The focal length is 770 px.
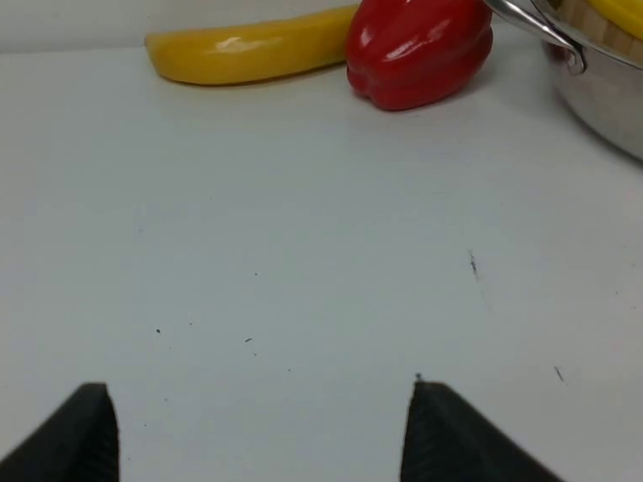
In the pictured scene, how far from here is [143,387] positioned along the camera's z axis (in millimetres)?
308

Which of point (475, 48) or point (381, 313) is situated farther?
point (475, 48)

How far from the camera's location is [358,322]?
340mm

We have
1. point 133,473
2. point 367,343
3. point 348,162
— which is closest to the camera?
point 133,473

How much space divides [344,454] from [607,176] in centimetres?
23.2

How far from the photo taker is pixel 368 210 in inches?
15.86

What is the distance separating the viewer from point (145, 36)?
544mm

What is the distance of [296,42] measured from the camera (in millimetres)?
487

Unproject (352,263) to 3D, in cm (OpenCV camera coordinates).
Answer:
(1.5, 1.1, 37.0)

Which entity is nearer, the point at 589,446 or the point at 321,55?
the point at 589,446

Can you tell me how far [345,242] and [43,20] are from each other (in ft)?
0.959

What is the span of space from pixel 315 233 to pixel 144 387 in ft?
0.404

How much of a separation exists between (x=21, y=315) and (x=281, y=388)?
0.408 ft

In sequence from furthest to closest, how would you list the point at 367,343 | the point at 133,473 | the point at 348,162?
the point at 348,162 → the point at 367,343 → the point at 133,473

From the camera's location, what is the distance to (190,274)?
361mm

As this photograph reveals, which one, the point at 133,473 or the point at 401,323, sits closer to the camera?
the point at 133,473

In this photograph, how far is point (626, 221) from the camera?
1.316 ft

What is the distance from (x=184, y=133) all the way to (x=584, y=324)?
0.247m

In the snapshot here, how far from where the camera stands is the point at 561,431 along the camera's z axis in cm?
30.1

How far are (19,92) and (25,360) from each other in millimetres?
241

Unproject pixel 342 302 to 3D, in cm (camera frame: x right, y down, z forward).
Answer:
(0.9, 2.8, 35.0)

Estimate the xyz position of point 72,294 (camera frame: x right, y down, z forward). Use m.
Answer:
(-0.115, 0.025, 0.348)

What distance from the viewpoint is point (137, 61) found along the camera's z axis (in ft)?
1.726
